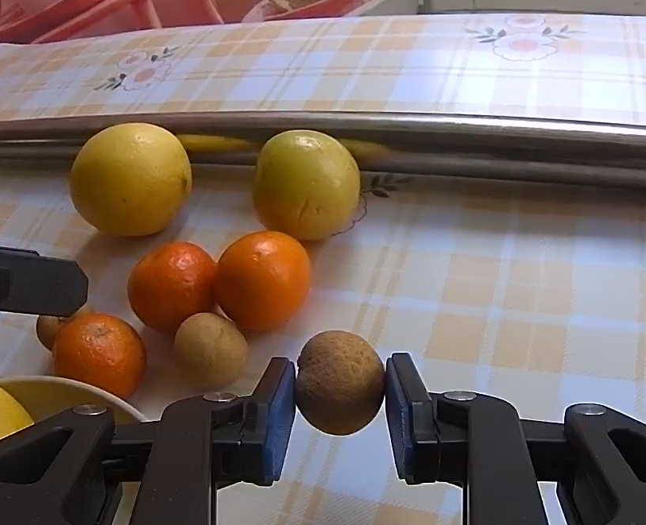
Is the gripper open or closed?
Closed around an object

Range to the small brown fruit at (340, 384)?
0.130 meters

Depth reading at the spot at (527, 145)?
0.231 meters

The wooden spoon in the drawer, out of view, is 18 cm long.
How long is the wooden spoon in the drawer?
18 cm

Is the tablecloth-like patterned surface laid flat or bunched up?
The patterned surface is laid flat.

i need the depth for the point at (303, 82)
0.348 meters

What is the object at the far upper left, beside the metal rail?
A round yellow fruit

